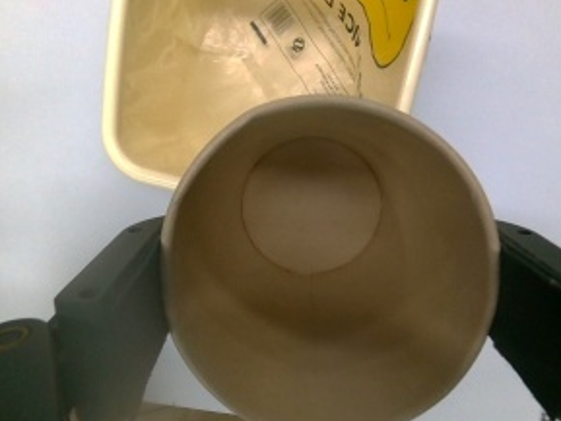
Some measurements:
Depth estimate for the empty paper cup @ <330, 276>, please. A rough figure will do.
16cm
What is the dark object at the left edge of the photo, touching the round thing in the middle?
a gripper finger
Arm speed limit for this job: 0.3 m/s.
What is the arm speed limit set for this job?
0.3 m/s
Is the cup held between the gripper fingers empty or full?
empty
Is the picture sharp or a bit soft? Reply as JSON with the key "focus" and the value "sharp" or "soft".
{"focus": "soft"}
What depth does the camera see the point @ <315, 30> at? A rough figure will do.
34cm
